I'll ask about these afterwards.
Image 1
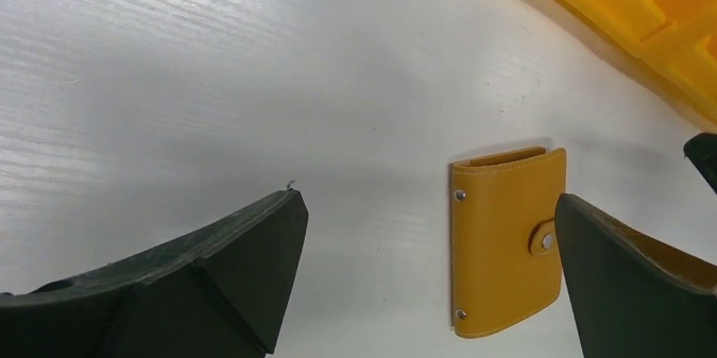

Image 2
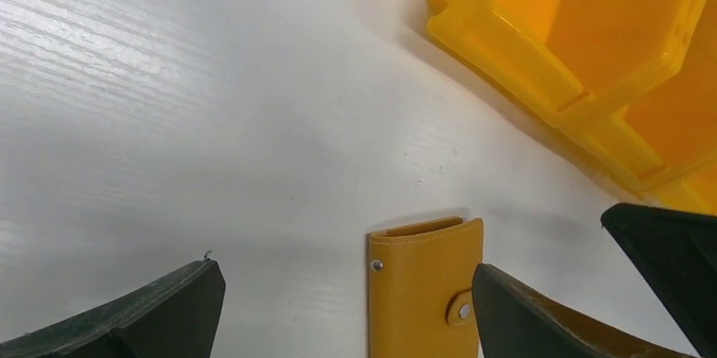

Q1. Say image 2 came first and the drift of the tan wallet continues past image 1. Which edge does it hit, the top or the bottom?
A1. The top.

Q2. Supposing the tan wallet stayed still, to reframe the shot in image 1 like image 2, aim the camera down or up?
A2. Up.

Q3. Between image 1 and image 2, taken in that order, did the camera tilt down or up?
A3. Up.

